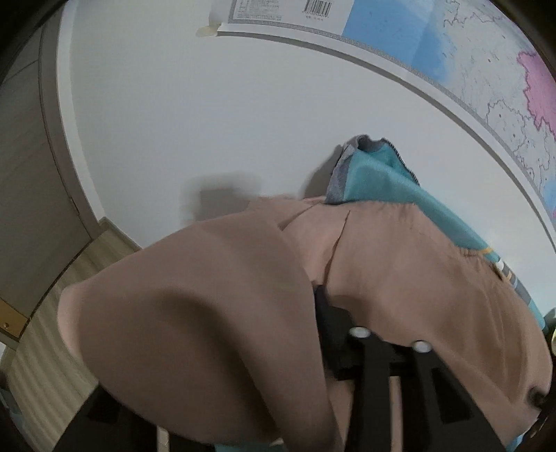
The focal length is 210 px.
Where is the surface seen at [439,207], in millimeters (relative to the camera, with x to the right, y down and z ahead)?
(178, -35, 184)

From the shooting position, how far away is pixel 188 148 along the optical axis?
29.6 centimetres

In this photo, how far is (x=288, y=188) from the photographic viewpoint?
274 mm

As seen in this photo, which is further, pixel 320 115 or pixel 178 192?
pixel 178 192

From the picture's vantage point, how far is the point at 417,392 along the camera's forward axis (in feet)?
0.144

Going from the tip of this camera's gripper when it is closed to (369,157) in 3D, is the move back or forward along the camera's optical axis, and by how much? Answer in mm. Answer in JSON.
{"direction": "forward", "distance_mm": 58}

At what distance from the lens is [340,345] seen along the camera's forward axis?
0.066m

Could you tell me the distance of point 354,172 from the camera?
0.199 meters

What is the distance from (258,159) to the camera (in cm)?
26.4

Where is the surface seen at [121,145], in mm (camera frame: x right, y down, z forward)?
(-360, -215, 359)

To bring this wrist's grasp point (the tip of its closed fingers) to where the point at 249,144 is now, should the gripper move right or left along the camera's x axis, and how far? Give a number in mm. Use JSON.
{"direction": "left", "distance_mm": 36}

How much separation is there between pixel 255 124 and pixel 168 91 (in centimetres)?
15.9

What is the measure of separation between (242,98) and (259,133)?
5.0 centimetres

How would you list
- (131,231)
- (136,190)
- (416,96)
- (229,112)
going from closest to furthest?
(416,96) < (229,112) < (136,190) < (131,231)

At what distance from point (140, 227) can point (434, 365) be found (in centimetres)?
79.6

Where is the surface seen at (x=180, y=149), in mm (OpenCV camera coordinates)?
(-160, -147, 302)

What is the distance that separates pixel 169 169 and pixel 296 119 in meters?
0.264

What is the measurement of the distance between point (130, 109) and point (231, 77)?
0.249 m

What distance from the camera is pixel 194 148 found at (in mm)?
290

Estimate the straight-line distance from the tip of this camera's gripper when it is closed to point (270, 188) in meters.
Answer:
0.187

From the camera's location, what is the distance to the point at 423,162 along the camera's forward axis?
0.175 meters

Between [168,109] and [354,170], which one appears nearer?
[354,170]

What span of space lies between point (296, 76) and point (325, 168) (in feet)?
0.366

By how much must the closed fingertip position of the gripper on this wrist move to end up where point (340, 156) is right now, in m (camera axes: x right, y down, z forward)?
(0.066, -0.122, 0.077)

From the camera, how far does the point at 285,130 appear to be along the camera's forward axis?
221mm

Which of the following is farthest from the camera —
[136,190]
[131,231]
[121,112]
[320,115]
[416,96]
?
[131,231]

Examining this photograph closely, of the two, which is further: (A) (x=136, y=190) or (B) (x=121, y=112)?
(A) (x=136, y=190)
